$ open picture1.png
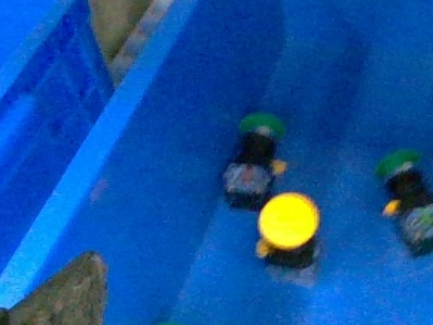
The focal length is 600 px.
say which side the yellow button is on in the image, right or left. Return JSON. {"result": "right"}
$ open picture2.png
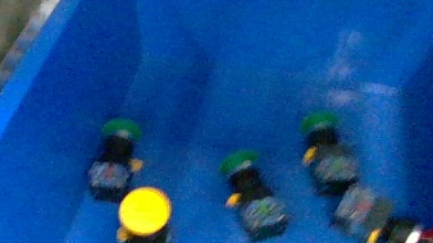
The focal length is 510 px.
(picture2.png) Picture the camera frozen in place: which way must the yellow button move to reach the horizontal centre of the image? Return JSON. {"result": "right"}
